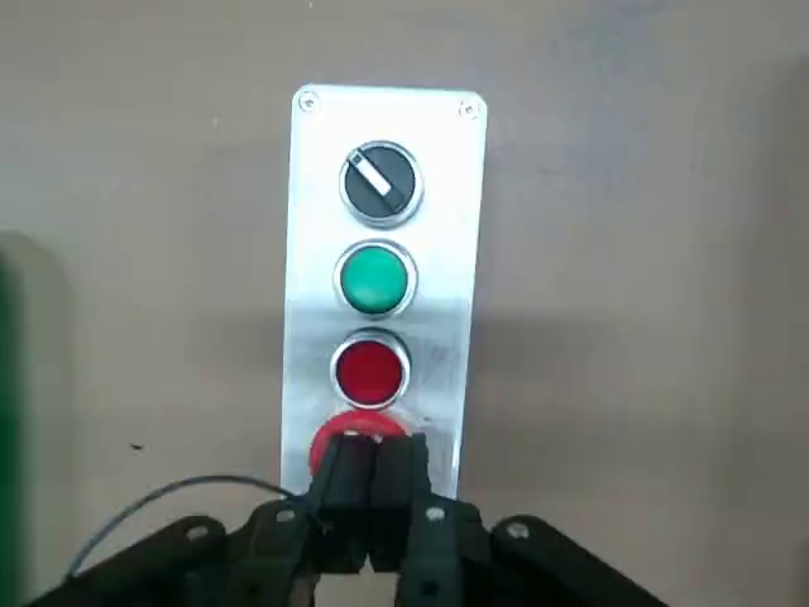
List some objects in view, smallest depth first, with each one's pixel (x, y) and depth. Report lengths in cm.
1. metal control box: [384, 190]; 16.3 cm
2. green object: [374, 280]; 17.1 cm

